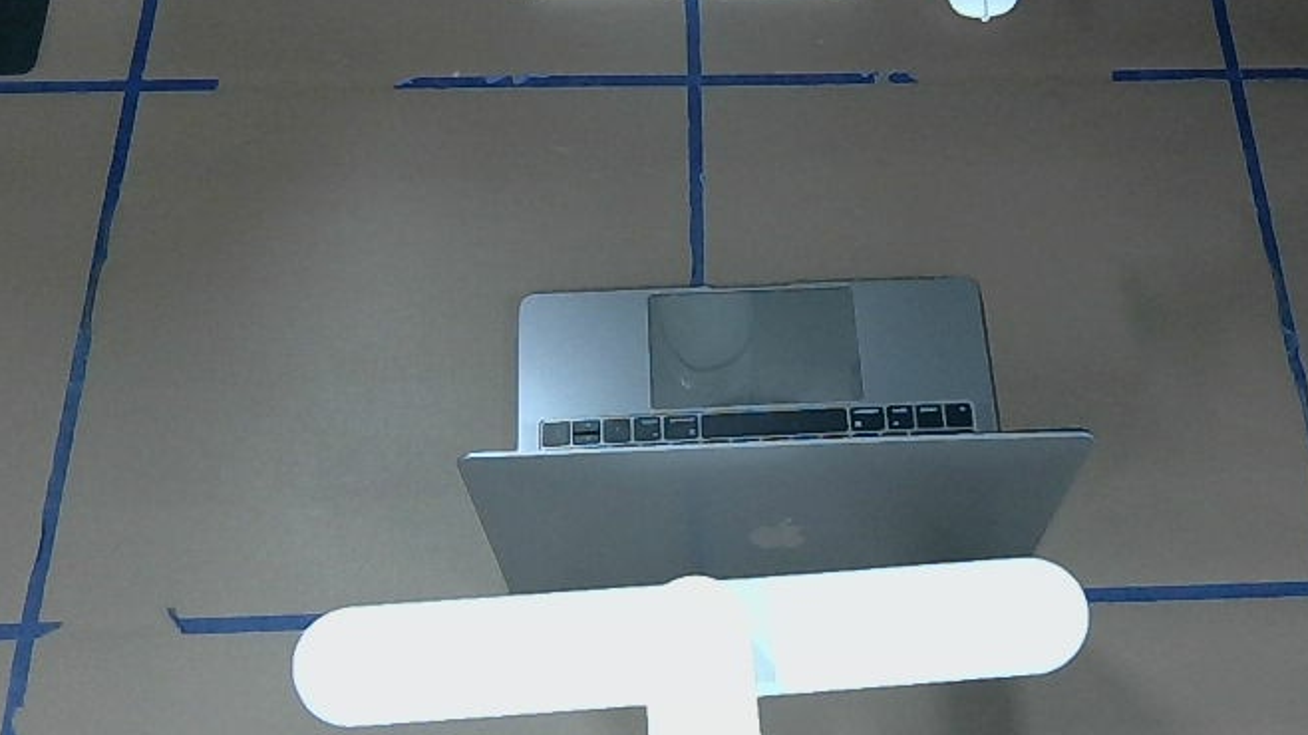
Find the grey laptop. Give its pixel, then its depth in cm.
(722, 430), 87.7 cm
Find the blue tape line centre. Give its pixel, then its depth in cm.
(696, 165), 96.5 cm
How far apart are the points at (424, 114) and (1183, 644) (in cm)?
63.0
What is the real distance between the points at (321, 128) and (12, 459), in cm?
30.0
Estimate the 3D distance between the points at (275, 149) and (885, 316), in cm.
44.3
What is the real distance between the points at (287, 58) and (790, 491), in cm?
56.2
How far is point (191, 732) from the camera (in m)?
0.791
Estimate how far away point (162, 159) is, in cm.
95.2
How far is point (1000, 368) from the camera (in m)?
0.911
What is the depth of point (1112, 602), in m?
0.841
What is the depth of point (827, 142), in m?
0.980
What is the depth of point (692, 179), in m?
0.963
